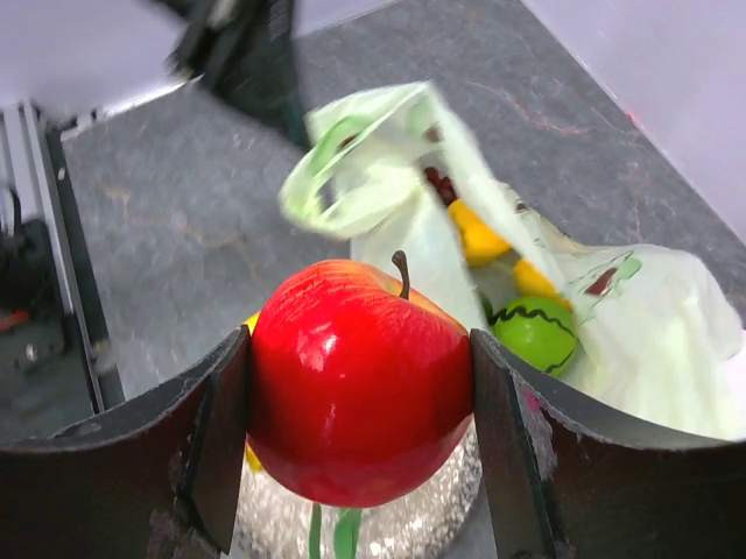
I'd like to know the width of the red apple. about 6.4 centimetres
